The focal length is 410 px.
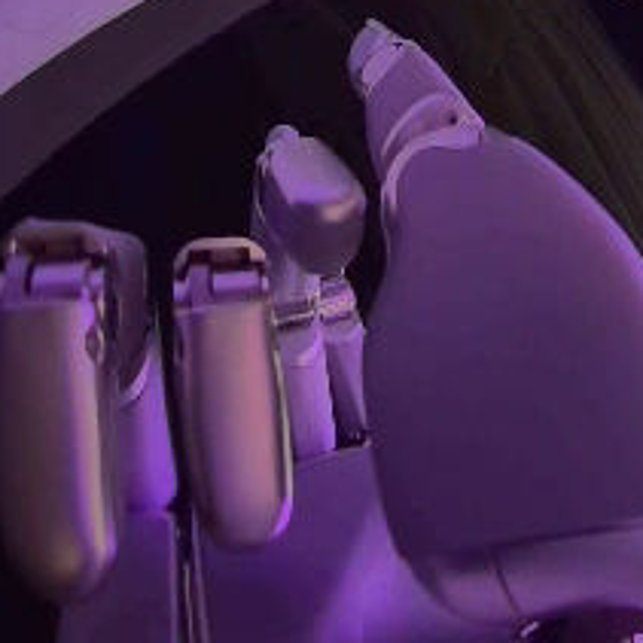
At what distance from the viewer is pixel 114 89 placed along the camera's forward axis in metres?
0.285

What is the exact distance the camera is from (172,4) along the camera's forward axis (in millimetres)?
266

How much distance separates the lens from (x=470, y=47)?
999 millimetres

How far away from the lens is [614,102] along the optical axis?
58.76 inches

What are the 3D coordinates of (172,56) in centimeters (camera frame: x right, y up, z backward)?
(-14.0, 17.9, -32.1)

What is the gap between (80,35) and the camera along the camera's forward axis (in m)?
0.199

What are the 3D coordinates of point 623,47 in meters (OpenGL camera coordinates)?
(1.741, 1.221, -1.696)

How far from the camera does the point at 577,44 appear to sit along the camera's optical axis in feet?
4.714

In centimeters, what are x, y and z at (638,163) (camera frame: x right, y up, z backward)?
(149.0, 54.2, -147.9)

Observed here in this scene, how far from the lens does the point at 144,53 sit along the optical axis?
0.286m

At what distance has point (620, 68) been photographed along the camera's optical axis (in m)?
1.673

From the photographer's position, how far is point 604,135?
53.41 inches

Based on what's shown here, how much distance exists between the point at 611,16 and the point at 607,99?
2.144 ft

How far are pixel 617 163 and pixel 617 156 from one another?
0.034 m
